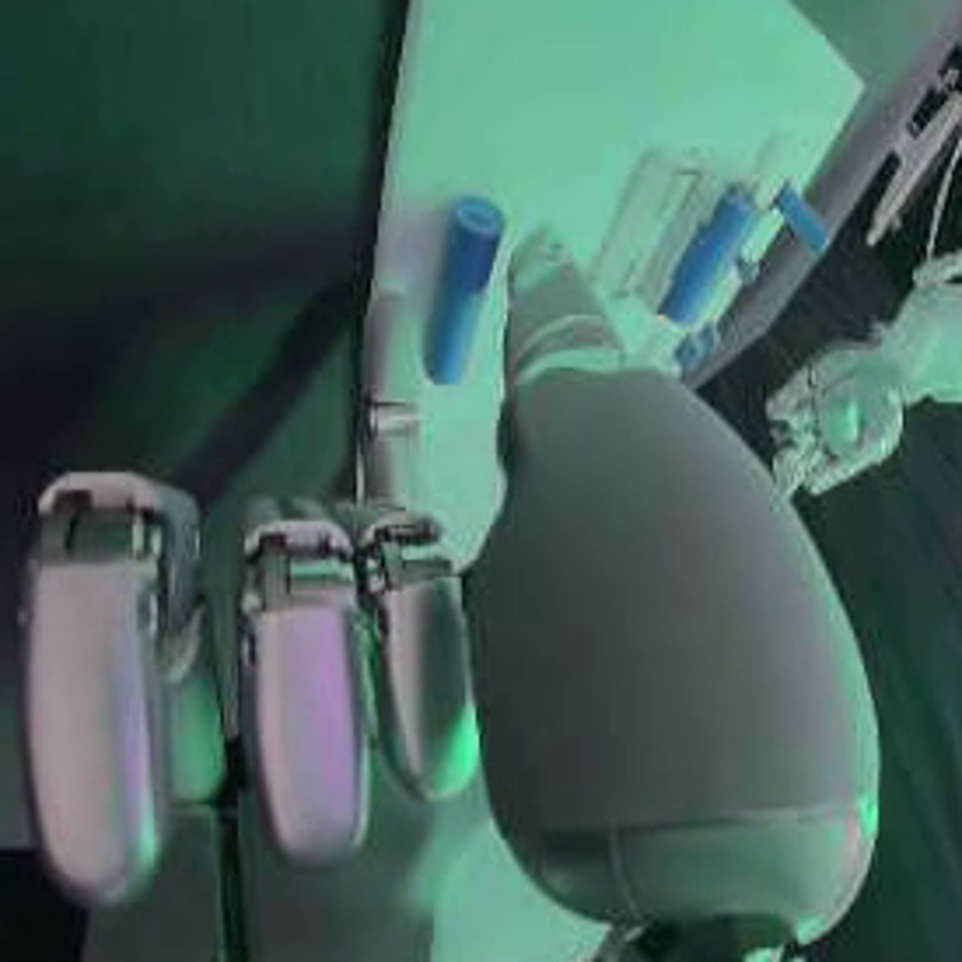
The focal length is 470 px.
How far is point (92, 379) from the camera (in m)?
0.09
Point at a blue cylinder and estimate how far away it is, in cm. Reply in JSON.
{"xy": [474, 225], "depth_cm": 11.7}
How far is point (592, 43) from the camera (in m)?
0.11
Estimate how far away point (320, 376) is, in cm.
14.1
